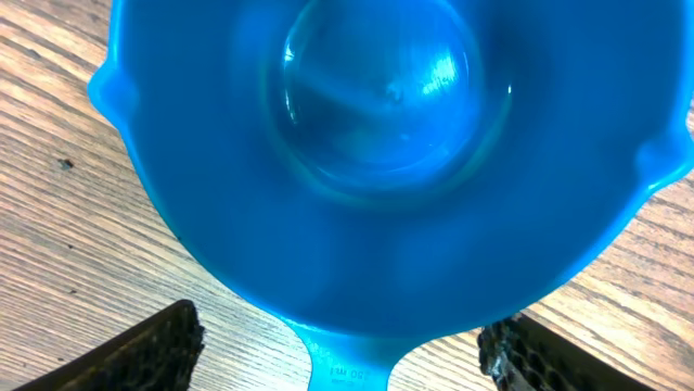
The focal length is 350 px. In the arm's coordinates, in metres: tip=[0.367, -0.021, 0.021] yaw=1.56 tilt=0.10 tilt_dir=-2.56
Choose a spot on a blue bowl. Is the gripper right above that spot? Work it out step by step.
Blue bowl: at (401, 153)
Where the gripper would land: (344, 320)
Error right in the picture ≈ 0.015 m
Error up in the picture ≈ 0.040 m
Picture right, in the arm's axes = (cos(yaw), sin(yaw)) = (cos(1.56), sin(1.56)) = (0.011, 1.000)
Picture up, in the arm's axes = (-sin(yaw), cos(yaw)) = (-1.000, 0.011)
Move = error right × picture right + error up × picture up = 0.015 × (0.011, 1.000) + 0.040 × (-1.000, 0.011) = (-0.040, 0.015) m
Goal = tip + move = (0.367, -0.021) + (-0.040, 0.015) = (0.327, -0.006) m
Length of the move = √((-0.040)² + 0.015²) = 0.043 m
Lined up (within 0.02 m)? 0.043 ≥ 0.02, so no
